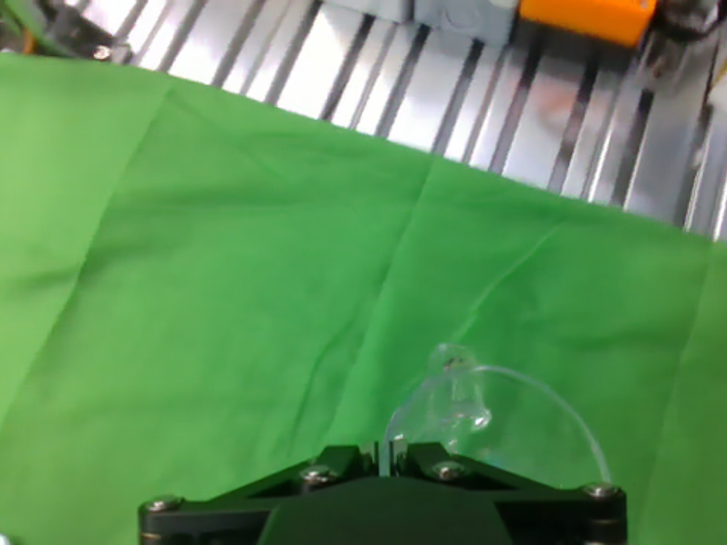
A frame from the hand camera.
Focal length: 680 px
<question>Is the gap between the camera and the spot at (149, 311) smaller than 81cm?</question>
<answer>yes</answer>
